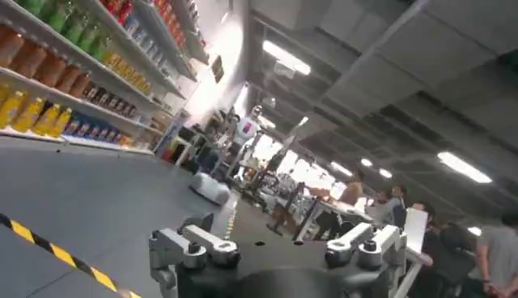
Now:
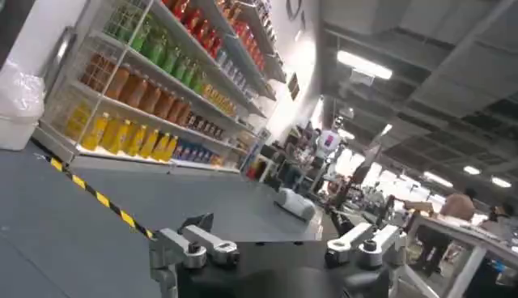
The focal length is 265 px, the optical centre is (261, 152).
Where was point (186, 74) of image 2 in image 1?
[84, 36]
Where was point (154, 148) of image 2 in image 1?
[36, 121]
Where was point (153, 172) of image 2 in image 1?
[35, 150]
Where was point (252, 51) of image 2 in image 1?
[171, 24]
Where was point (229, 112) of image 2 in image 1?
[141, 88]
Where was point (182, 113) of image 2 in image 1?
[78, 83]
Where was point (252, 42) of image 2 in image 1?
[171, 14]
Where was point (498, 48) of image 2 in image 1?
[391, 62]
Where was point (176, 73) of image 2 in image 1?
[68, 33]
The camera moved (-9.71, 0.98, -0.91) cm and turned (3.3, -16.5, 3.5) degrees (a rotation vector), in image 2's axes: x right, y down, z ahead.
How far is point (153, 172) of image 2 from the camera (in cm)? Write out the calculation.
Match in image 1: (35, 150)
Lens distortion: small
Without the rotation = (35, 150) rotated by (-3.3, 16.5, -3.5) degrees = (144, 174)
Parallax in x = 144 - 153 = -9 px, too small to triangulate
Estimated depth ≈ 229.9 cm
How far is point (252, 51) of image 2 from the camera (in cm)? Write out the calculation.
Match in image 1: (171, 24)
Lens distortion: small
Without the rotation = (171, 24) rotated by (-3.3, 16.5, -3.5) degrees = (245, 52)
Parallax in x = 245 - 252 = -7 px, too small to triangulate
Estimated depth ≈ 305.9 cm
